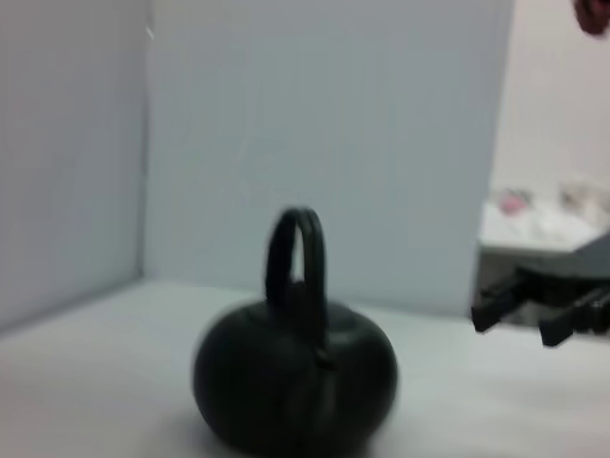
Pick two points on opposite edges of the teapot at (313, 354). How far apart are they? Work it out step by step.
Physical size ≈ 11.1 cm
Opposite edges: (239, 308), (391, 404)
Size in pixels = √((391 − 239)² + (404 − 308)²) = 180 px
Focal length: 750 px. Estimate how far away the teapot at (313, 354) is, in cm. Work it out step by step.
Distance from the camera = focal length × physical size ÷ size in pixels = 750 × 11.1 ÷ 180 = 46.2 cm
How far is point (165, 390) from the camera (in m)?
0.577
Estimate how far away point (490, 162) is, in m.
0.800
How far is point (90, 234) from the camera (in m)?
0.820
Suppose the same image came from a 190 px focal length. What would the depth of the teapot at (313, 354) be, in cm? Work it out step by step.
Distance from the camera = focal length × physical size ÷ size in pixels = 190 × 11.1 ÷ 180 = 11.7 cm
